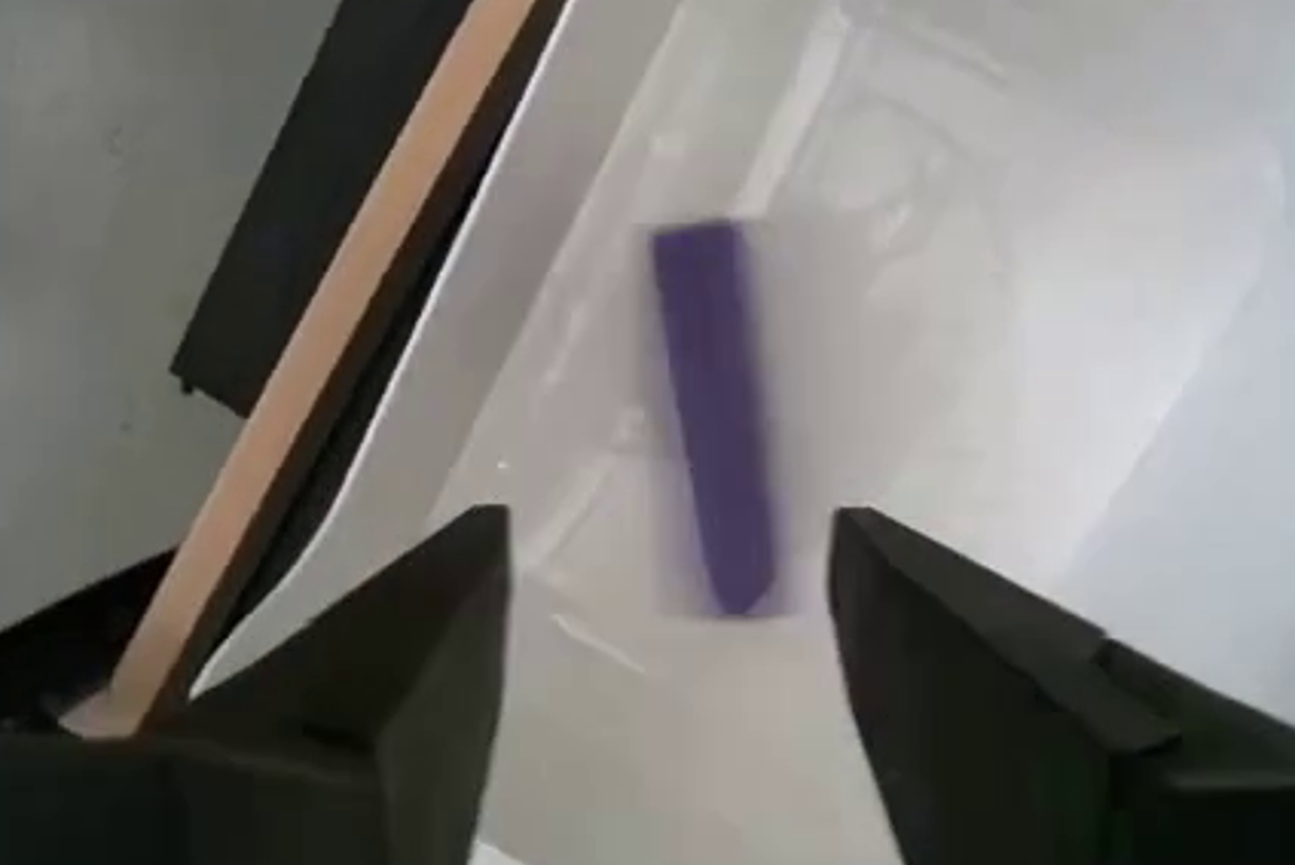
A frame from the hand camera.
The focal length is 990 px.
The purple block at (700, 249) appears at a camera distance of 19.7 centimetres.
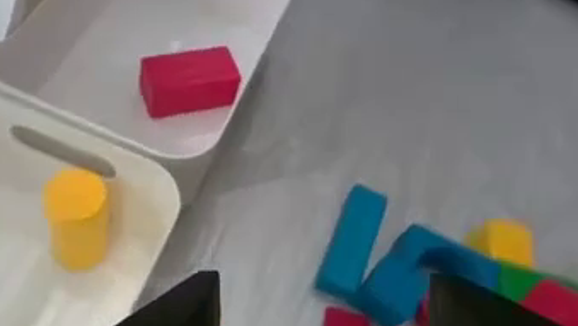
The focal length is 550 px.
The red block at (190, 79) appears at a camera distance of 35.6 centimetres.
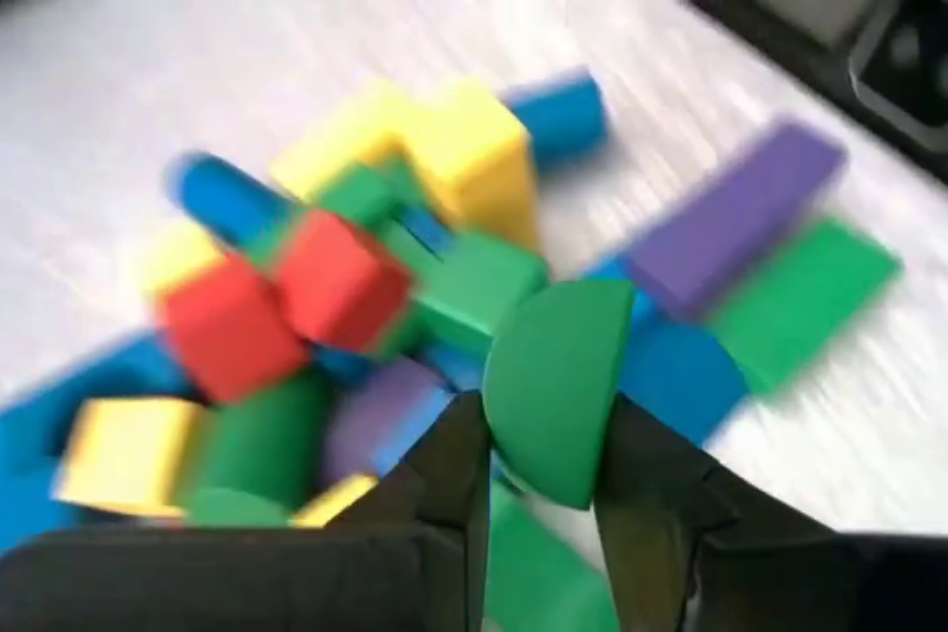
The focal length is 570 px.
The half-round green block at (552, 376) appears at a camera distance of 9.5 centimetres.
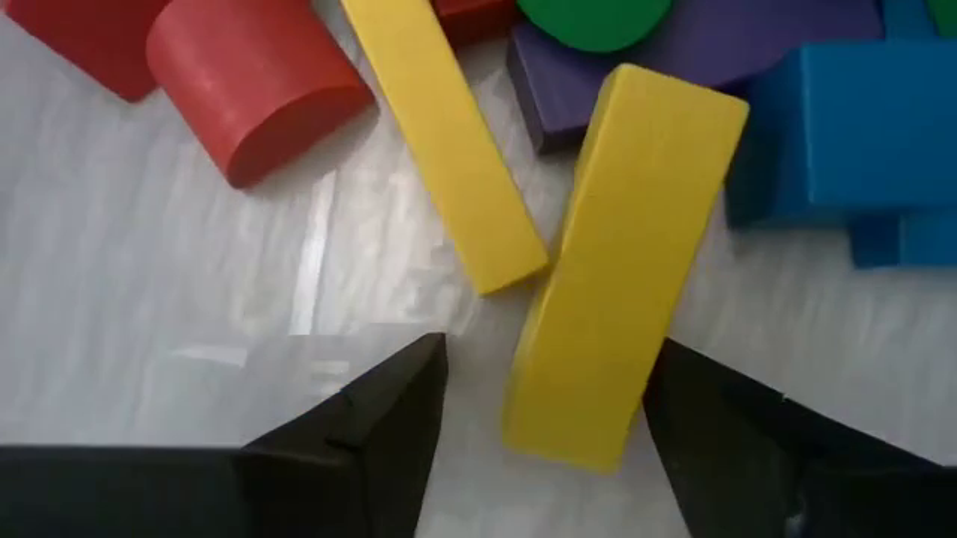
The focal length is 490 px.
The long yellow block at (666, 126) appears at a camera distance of 8.0 centimetres.
